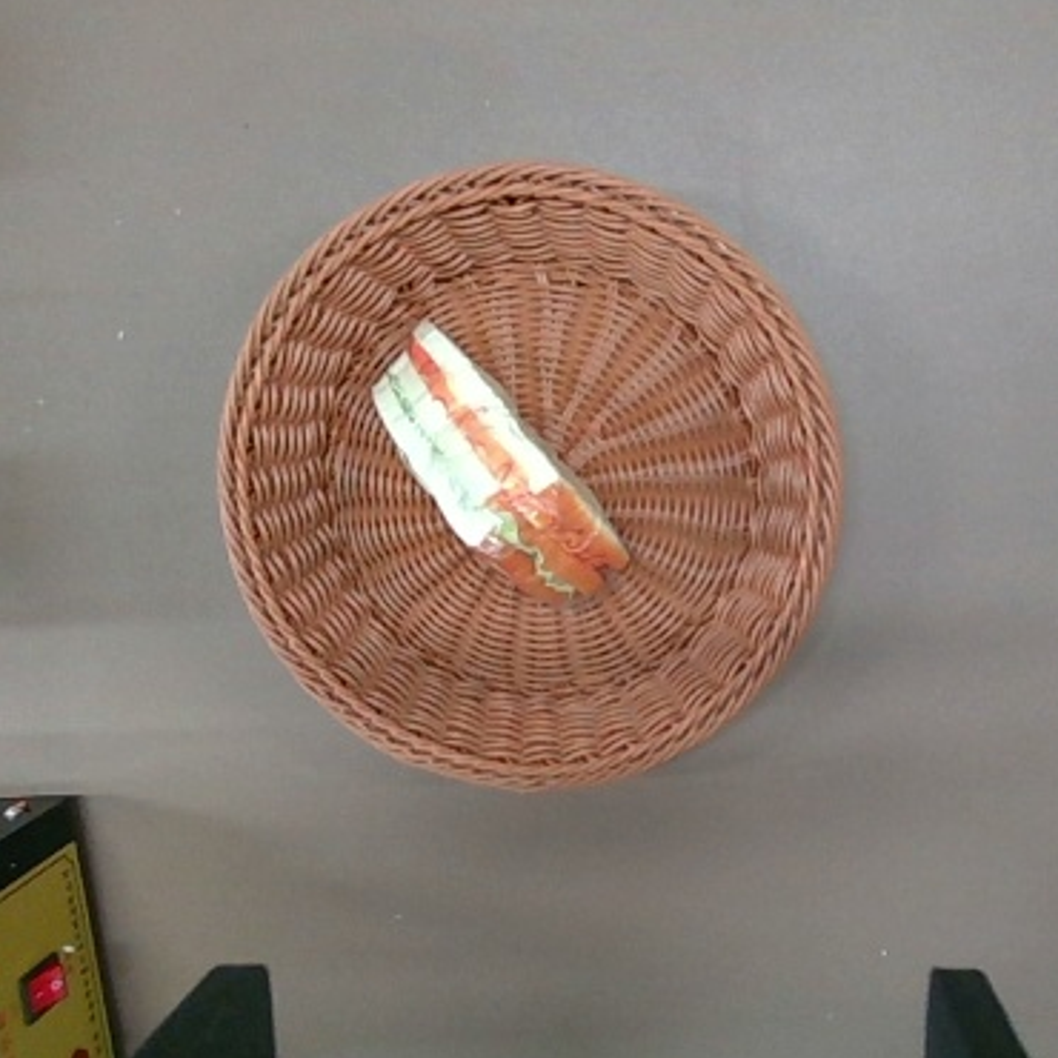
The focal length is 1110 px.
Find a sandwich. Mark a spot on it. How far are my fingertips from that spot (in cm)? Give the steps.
Where the fingertips would meet: at (608, 985), depth ≈ 16.3 cm
Sandwich: at (493, 467), depth ≈ 46.3 cm
Ahead = object depth - fingertip depth = 46.3 - 16.3 = 30.0 cm
Right of the fingertips ≈ -7.0 cm
Down from the fingertips ≈ -12.0 cm
Distance = √(ahead² + right² + down²) = √(30.0² + (-7.0)² + (-12.0)²) = 33.1 cm
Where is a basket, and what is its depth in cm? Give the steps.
Position in the image: (341, 644)
Edge pixels: (218, 476), (842, 476)
Apparent size = 842 - 218 = 624 px
Physical size ≈ 29.3 cm
Distance = focal length · physical size / apparent size = 1110 · 29.3 / 624 = 52.1 cm
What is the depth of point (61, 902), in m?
0.593
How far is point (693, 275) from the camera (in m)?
0.514
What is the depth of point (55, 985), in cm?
58.2
